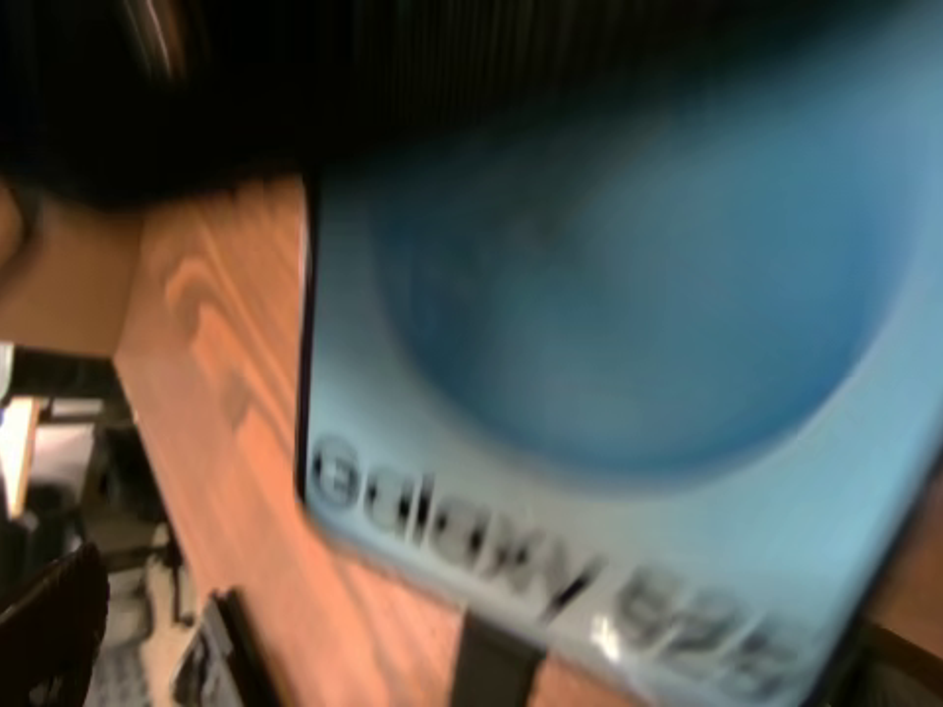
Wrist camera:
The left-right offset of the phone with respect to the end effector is 2.6 centimeters to the right.
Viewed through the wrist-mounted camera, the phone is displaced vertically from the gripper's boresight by 5.0 centimeters up.
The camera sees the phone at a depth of 6.4 centimeters.
